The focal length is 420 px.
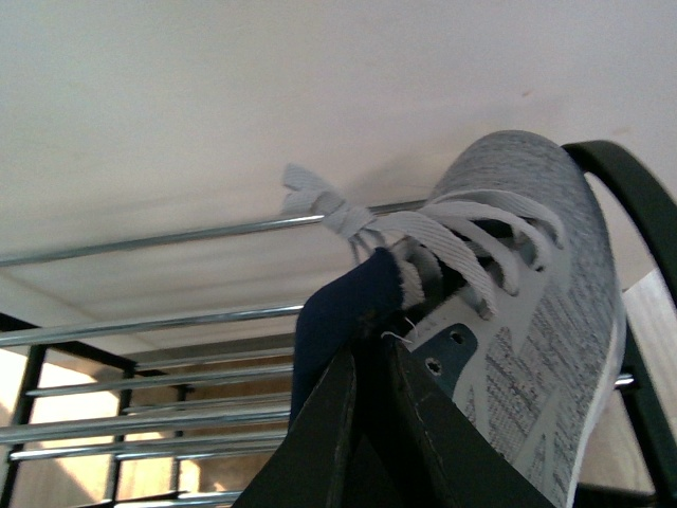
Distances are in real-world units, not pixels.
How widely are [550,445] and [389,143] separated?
0.206 meters

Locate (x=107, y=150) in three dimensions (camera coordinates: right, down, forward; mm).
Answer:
(-144, -67, 261)

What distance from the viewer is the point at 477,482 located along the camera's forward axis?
5.8cm

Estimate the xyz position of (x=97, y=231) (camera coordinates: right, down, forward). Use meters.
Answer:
(-0.194, -0.022, 0.337)

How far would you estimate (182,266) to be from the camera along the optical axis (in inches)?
15.96

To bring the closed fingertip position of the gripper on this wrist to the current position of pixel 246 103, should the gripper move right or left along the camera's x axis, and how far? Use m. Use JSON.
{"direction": "left", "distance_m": 0.059}

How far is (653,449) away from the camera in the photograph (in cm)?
17.6

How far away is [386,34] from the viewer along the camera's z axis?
205 mm

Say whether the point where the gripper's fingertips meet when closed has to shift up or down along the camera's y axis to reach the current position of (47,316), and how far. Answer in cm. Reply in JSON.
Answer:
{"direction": "down", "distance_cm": 5.0}

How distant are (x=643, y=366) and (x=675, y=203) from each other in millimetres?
79

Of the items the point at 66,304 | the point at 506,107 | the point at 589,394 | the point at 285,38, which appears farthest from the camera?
the point at 66,304

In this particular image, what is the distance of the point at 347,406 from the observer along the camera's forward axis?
7.3 cm

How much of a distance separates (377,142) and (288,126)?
57 millimetres

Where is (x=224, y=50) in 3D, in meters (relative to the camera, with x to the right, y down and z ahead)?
(-0.056, -0.103, 0.207)

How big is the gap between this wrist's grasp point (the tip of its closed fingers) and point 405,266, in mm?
27

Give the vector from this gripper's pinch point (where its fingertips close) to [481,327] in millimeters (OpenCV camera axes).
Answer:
(30, -4, 11)

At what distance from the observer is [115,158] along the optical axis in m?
0.267

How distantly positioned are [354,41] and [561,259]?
0.146 m

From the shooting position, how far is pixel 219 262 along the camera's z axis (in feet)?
1.316

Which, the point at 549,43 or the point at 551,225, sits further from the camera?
the point at 549,43

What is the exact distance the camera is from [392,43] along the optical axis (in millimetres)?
210

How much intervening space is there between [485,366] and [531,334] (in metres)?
0.028

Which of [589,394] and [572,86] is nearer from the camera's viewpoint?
[589,394]

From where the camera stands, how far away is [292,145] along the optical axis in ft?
0.874

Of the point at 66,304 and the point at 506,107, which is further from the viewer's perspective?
the point at 66,304

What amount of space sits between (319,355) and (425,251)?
49mm

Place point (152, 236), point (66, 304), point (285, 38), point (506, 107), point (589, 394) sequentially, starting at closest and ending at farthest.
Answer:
point (589, 394) < point (285, 38) < point (506, 107) < point (152, 236) < point (66, 304)
